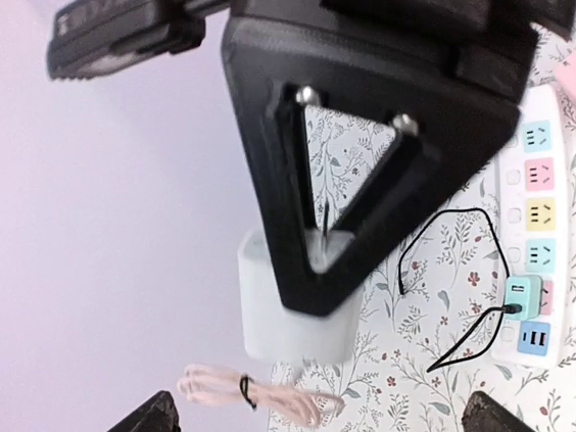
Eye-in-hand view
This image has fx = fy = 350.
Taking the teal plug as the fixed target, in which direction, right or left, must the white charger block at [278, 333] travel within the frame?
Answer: right
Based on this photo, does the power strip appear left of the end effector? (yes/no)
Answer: No
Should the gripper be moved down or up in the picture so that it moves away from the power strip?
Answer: down
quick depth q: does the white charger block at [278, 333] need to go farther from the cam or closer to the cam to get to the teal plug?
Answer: farther
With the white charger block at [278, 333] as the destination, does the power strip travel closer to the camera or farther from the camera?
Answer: closer
